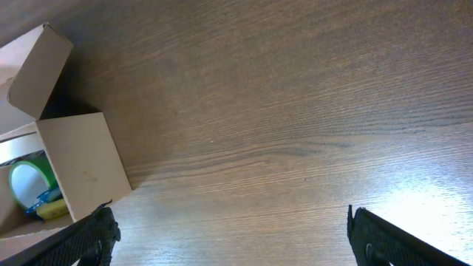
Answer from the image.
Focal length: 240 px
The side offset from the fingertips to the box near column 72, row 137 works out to 213 millimeters to the left.
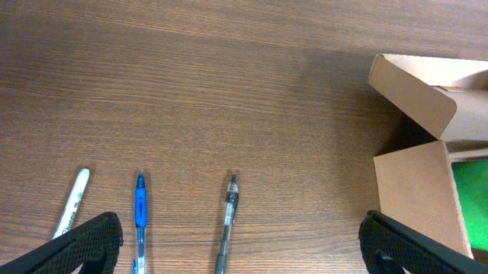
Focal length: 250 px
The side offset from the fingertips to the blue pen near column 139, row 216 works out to 111 millimeters to the left.
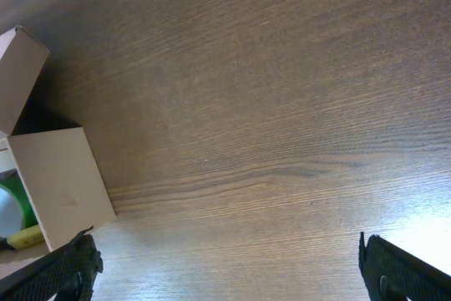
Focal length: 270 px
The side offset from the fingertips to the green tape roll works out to 313 millimeters to the left.
